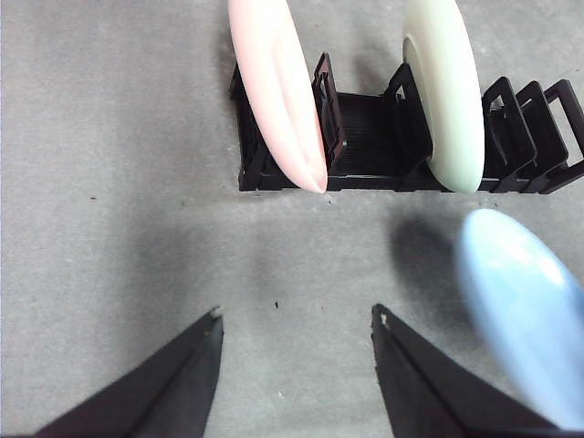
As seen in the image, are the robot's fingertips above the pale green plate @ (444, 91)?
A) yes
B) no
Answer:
B) no
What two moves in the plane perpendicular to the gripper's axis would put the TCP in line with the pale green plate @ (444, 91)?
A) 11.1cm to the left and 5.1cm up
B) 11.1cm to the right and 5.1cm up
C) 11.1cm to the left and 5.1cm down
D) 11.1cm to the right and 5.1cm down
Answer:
B) 11.1cm to the right and 5.1cm up
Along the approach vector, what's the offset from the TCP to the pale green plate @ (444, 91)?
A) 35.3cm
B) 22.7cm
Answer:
B) 22.7cm
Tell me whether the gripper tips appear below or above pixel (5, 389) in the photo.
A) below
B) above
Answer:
B) above
